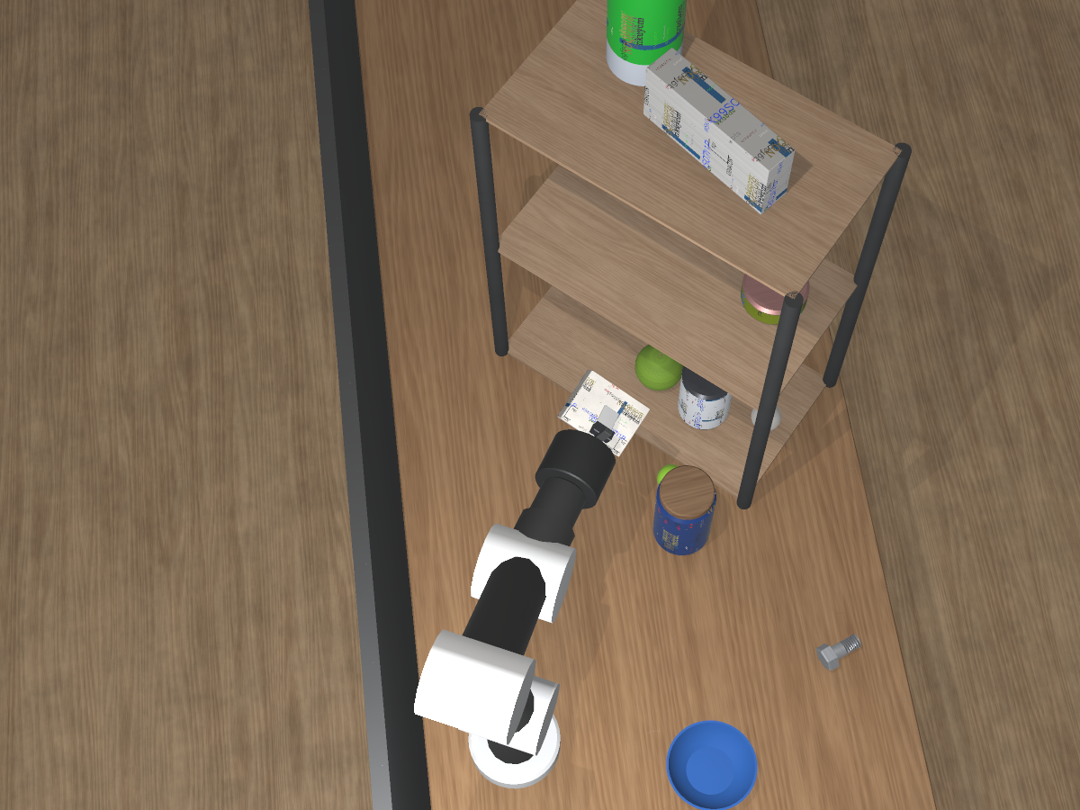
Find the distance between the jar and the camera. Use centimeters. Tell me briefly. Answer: Estimated at 215 centimetres.
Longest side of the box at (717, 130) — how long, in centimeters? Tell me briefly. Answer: Roughly 20 centimetres.
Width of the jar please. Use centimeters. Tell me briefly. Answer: About 8 centimetres, judging by the image.
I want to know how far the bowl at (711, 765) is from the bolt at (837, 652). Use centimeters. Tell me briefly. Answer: ~23 centimetres
